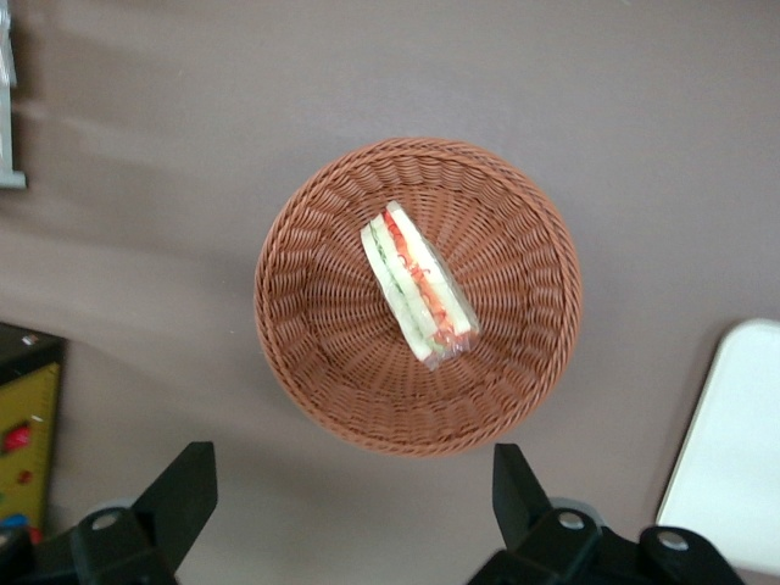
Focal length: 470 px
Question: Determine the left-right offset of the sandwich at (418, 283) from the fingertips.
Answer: Approximately 3.3cm right.

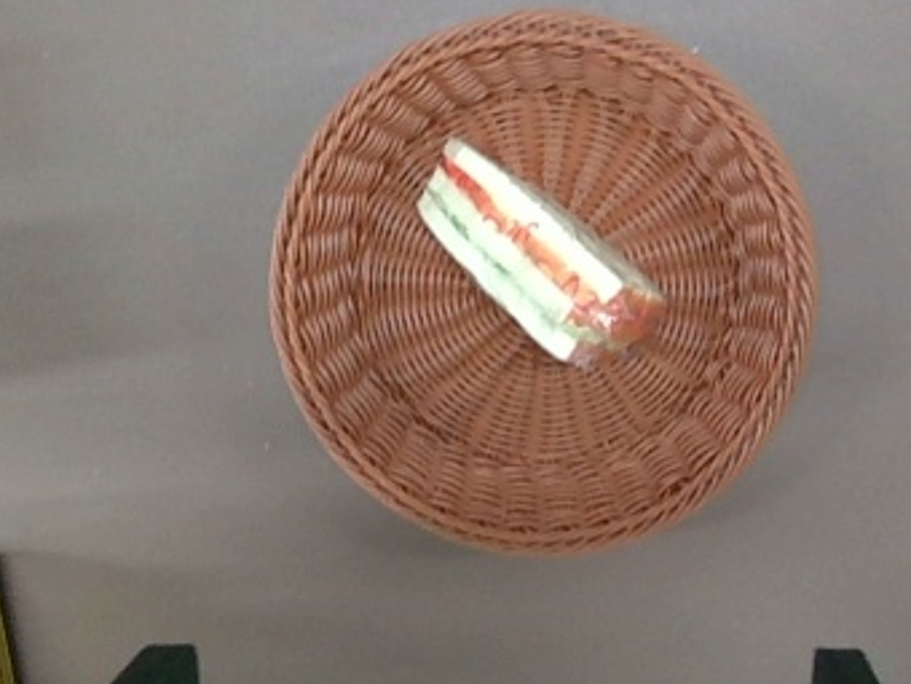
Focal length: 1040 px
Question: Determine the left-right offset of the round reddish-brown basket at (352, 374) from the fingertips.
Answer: Approximately 12.1cm left.

